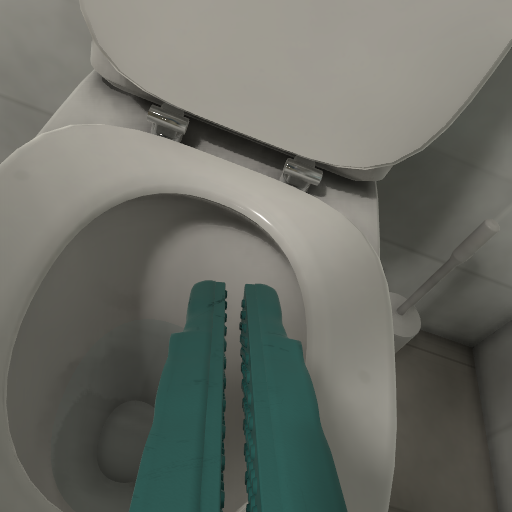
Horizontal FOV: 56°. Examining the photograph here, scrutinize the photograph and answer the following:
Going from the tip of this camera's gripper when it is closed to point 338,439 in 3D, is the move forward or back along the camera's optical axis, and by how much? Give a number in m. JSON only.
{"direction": "forward", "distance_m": 0.183}

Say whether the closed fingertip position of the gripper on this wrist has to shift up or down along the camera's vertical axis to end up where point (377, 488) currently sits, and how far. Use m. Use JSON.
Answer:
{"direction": "down", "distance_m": 0.145}

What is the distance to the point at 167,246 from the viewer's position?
556 mm

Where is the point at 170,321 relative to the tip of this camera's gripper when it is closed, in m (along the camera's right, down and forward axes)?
(-0.096, 0.062, 0.420)

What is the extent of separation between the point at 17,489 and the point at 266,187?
13.05 inches

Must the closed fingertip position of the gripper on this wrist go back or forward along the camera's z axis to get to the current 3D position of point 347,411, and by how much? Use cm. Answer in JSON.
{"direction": "forward", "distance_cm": 20.0}

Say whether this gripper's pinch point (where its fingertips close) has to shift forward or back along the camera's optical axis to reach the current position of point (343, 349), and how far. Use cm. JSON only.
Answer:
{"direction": "forward", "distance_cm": 23.4}

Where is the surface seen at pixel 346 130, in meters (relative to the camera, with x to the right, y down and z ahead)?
(0.089, -0.124, 0.480)

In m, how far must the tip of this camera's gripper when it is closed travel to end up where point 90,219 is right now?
0.28

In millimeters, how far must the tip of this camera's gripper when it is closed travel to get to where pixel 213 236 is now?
394

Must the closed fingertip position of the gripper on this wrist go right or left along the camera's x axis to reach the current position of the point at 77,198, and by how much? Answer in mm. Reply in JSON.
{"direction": "left", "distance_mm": 141}

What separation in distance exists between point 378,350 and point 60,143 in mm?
334

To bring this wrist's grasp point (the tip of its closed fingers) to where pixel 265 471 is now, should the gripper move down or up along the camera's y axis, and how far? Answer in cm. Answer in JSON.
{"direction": "down", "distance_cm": 2.1}

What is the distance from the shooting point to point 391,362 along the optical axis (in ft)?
1.36

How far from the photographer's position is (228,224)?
1.804 feet

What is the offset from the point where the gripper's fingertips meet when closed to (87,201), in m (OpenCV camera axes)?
(-0.134, -0.063, 0.242)

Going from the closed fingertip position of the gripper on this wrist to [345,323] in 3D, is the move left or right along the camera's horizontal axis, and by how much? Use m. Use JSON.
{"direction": "right", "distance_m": 0.085}

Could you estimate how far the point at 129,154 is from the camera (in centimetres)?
45.7

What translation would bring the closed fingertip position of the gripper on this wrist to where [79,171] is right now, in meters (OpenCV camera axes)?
(-0.146, -0.090, 0.256)

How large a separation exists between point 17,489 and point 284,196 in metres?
0.34
